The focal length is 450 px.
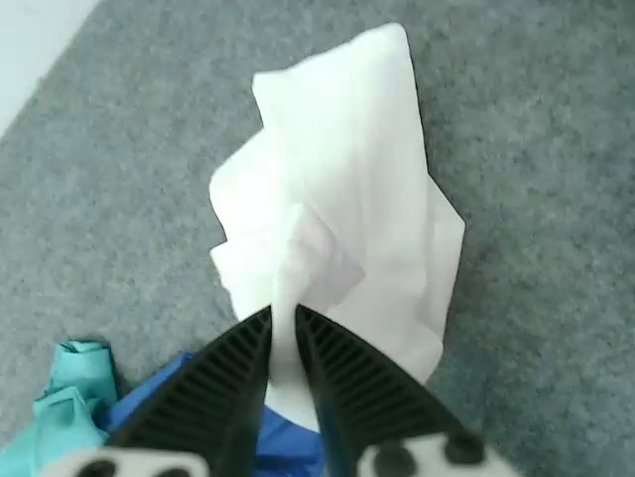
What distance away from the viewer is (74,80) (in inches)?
16.85

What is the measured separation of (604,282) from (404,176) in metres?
0.12

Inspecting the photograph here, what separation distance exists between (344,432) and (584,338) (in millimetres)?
209

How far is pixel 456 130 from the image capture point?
0.29m

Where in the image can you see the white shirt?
(337, 200)

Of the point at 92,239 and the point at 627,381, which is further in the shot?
the point at 92,239

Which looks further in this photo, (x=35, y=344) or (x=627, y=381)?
(x=35, y=344)

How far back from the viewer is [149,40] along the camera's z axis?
0.41 meters

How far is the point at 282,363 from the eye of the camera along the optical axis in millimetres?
128

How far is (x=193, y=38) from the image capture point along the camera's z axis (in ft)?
1.27

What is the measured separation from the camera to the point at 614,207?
24.9 cm

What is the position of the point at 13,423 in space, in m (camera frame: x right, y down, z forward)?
(-0.245, 0.150, 0.362)

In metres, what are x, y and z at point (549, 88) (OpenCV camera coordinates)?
(0.143, -0.092, 0.275)

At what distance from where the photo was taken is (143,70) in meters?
0.40

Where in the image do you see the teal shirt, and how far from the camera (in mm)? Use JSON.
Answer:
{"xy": [60, 417], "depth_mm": 306}

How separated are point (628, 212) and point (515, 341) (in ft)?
0.31

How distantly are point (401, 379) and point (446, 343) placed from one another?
179mm

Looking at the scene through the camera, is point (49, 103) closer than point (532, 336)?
No

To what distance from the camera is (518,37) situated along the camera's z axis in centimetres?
28.9

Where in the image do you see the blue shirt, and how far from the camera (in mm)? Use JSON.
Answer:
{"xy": [283, 431], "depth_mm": 271}
